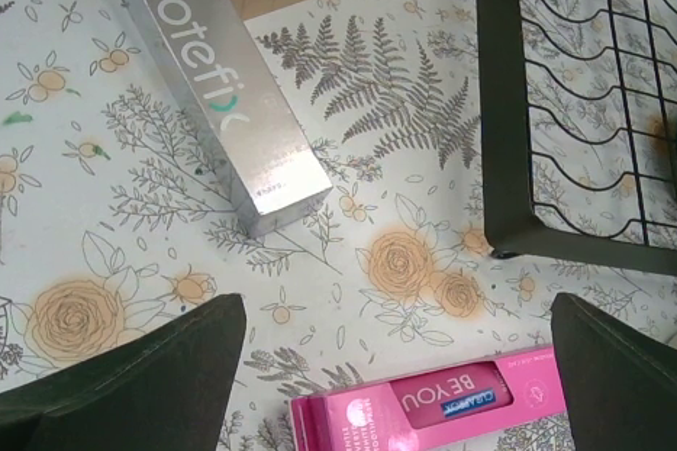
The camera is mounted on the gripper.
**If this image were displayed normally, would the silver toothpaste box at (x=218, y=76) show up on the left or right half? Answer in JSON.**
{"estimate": "left"}

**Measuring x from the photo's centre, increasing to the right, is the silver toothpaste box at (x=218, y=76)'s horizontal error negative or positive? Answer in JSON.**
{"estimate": "negative"}

